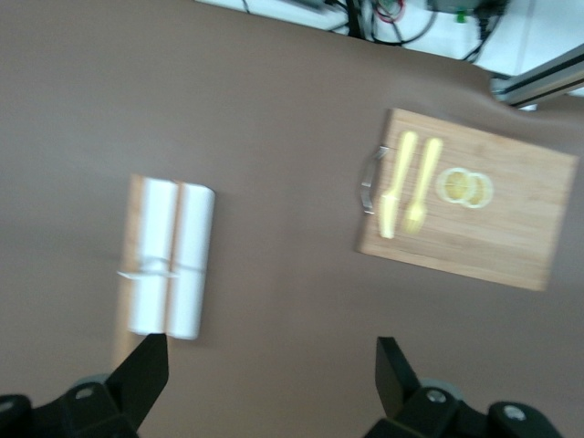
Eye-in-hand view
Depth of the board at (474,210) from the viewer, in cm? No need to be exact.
Its depth is about 58 cm.
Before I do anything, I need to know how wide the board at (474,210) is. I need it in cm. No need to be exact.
That'd be about 24 cm.
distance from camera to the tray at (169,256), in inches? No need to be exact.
I'd estimate 18 in.
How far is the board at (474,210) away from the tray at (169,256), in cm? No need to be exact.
My estimate is 48 cm.
